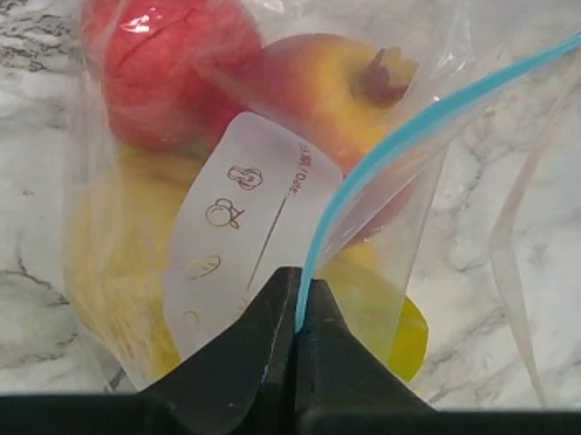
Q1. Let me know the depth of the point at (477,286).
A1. It's 35.7 centimeters away.

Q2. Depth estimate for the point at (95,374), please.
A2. 29.2 centimeters.

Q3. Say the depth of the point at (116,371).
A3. Depth: 29.5 centimeters.

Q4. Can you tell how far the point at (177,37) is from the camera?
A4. Close to 23.2 centimeters.

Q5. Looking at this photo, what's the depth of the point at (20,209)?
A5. The camera is 27.1 centimeters from the point at (20,209).

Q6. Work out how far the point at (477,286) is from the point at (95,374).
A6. Roughly 20.4 centimeters in a straight line.

